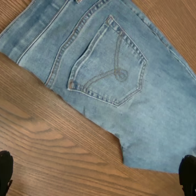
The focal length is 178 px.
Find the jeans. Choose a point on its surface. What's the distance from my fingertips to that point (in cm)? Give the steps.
Where the fingertips would meet: pixel (96, 161), depth ~ 9.5 cm
Jeans: pixel (141, 109), depth ~ 37.1 cm
Ahead = object depth - fingertip depth = 37.1 - 9.5 = 27.6 cm
Right of the fingertips ~ 9.2 cm
Down from the fingertips ~ -1.3 cm
Distance = sqrt(ahead**2 + right**2 + down**2) = sqrt(27.6**2 + 9.2**2 + (-1.3)**2) = 29.1 cm
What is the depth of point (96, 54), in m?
0.321
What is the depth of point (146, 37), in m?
0.350
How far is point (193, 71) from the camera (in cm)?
41.8
